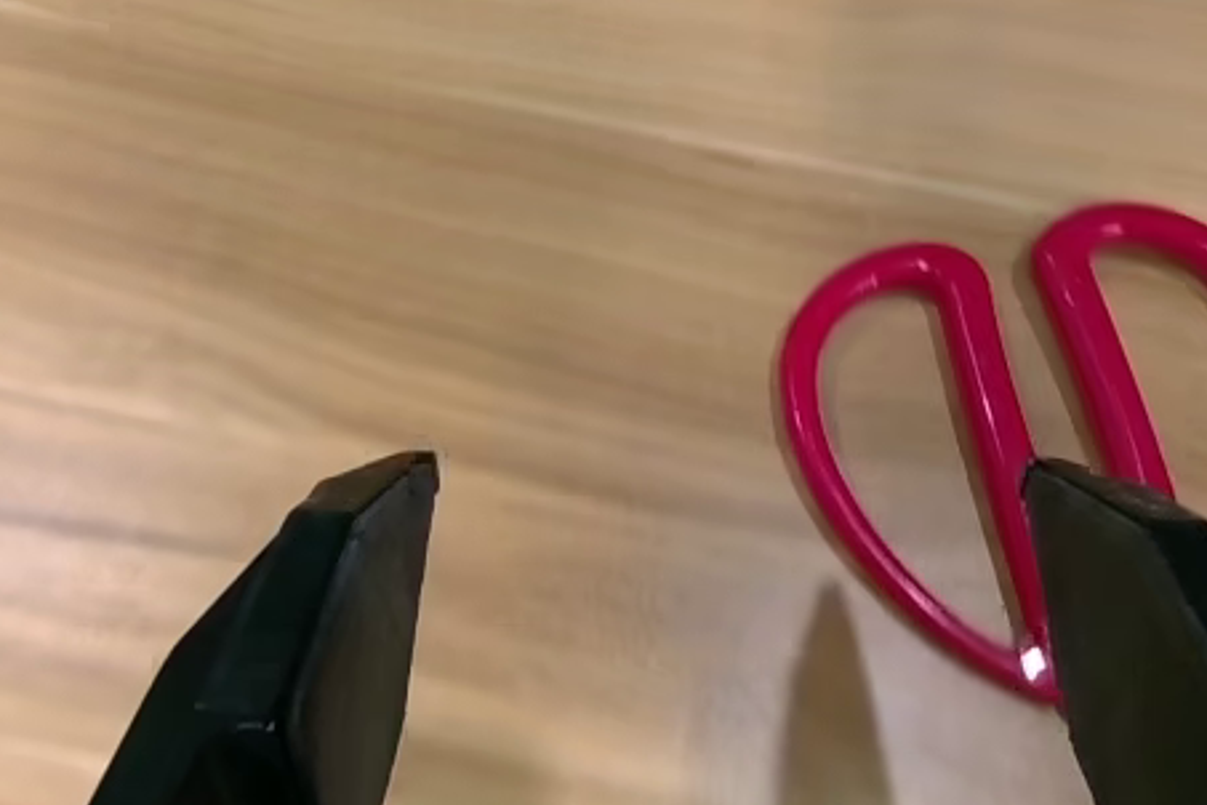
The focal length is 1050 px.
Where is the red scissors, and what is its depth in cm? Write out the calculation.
Pixel: (939, 273)
Opposite edges: (860, 258), (971, 665)
Span in pixels = sqrt((971 - 860)^2 + (665 - 258)^2) = 422 px
Actual span ≈ 7.3 cm
Depth = focal length * actual span / span in pixels = 1050 * 7.3 / 422 = 18.2 cm
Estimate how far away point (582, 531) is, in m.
0.17
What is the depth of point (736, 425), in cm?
18.2
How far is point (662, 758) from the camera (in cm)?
16.3
